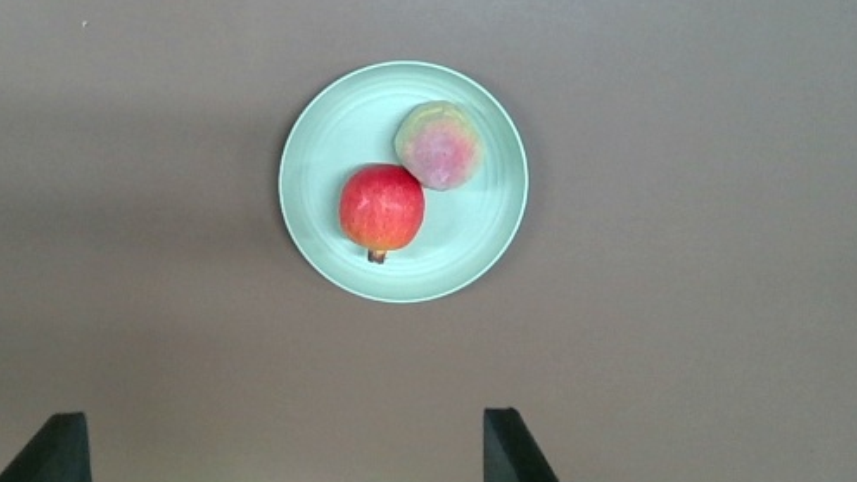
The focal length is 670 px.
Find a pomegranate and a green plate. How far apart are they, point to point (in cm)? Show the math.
Pomegranate: pixel (382, 206), depth ≈ 56.9 cm
Green plate: pixel (344, 132), depth ≈ 62.1 cm
Difference in the image plane ≈ 7.4 cm
Depth difference = 62.1 - 56.9 = 5.2 cm
Straight-line distance = √(difference in the image plane² + depth difference²) = √(7.4² + 5.2²) = 9.0 cm
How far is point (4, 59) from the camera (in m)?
0.631
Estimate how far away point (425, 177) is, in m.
0.571
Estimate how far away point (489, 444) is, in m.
0.141
